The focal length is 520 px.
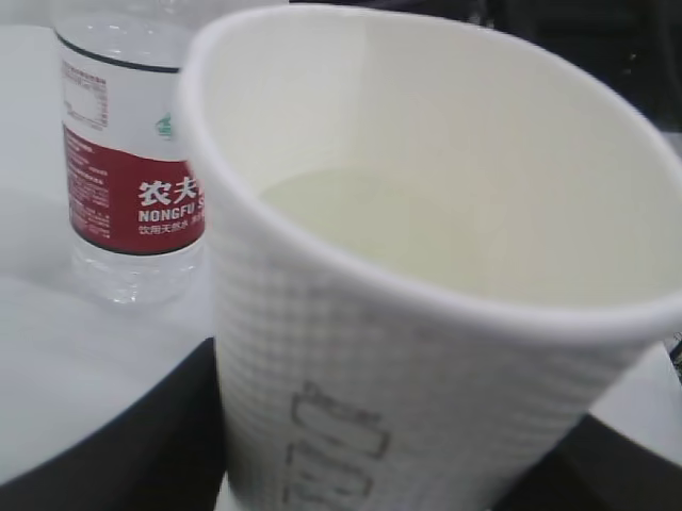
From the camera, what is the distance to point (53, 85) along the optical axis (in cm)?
42.8

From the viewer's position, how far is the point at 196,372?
88 mm

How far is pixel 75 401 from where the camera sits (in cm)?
22.2

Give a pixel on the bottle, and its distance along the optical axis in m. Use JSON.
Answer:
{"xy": [123, 161], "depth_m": 0.220}

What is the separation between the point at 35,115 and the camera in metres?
0.39

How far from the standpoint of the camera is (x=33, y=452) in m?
0.20

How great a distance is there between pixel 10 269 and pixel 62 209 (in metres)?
0.06

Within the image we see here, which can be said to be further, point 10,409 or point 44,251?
point 44,251

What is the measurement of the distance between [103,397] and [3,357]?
46 mm

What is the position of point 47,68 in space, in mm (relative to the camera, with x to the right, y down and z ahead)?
(-250, -145, 450)

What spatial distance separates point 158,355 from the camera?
0.25 metres

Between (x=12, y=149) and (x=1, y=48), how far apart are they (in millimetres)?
177

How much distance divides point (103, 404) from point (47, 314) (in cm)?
5.9

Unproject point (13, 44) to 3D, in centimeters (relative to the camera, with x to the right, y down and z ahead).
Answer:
(-29.3, -17.4, 47.2)

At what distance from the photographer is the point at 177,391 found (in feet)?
0.27

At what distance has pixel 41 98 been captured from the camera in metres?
0.41

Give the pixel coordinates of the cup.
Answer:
(427, 267)

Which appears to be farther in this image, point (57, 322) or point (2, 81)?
point (2, 81)
